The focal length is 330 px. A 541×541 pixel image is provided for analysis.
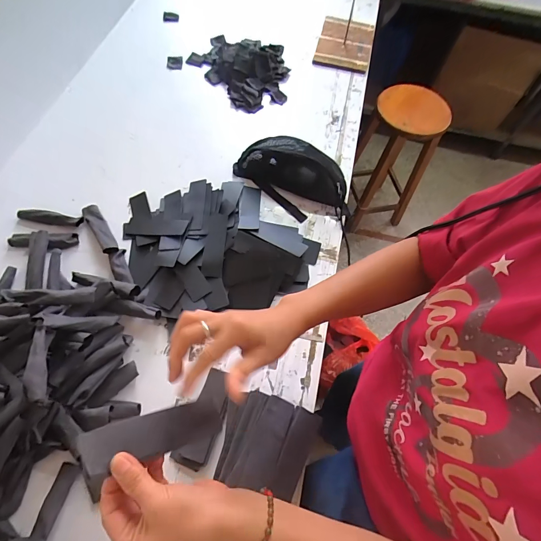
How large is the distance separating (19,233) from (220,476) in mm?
688

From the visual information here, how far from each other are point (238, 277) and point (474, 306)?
49.4 centimetres

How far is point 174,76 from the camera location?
1.07m

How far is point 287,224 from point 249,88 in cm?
46.7

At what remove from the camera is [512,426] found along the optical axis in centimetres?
22.9

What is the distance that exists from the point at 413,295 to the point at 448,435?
22.0 cm

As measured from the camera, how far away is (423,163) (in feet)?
4.62

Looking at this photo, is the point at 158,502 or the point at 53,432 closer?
the point at 158,502

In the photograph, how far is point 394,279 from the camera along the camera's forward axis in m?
0.44

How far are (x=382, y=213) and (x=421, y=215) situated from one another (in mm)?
415

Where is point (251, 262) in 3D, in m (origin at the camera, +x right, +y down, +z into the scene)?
(-0.042, -0.018, 0.727)

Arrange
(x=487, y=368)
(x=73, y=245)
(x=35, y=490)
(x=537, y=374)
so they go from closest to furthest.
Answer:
(x=537, y=374) → (x=487, y=368) → (x=35, y=490) → (x=73, y=245)

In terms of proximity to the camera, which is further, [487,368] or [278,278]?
[278,278]

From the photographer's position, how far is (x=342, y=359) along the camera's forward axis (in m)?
1.26

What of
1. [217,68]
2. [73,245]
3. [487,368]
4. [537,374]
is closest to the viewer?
[537,374]

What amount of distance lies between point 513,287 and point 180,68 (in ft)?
3.65

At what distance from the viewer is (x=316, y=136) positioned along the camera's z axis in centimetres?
98.7

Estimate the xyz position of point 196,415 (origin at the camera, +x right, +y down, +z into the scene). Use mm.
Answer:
(-85, 166, 380)

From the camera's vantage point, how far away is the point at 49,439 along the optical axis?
1.805ft

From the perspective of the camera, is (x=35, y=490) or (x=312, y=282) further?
(x=312, y=282)

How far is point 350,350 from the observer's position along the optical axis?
1300 millimetres

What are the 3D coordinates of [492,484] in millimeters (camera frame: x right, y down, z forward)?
(153, 147, 228)

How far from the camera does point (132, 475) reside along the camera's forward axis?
30.4 centimetres
